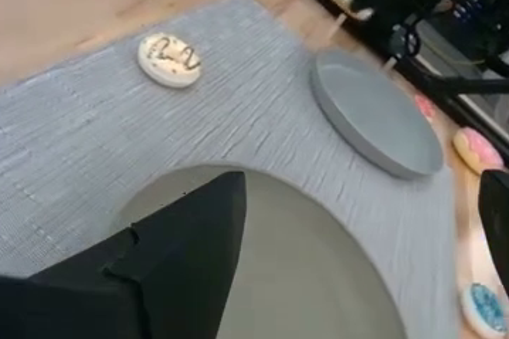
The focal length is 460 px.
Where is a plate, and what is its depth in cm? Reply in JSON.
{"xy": [311, 312], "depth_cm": 28.5}
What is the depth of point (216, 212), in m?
0.08
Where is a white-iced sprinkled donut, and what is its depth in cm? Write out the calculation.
Pixel: (169, 58)
Edge pixels: (139, 45), (198, 75)
Size in pixels = √((198 − 139)² + (75 − 45)²) = 66 px
Actual size ≈ 4.9 cm
Distance from the camera = focal length × actual size / size in pixels = 460 × 4.9 / 66 = 34.2 cm
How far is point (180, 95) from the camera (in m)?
0.36
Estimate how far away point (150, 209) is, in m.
0.25
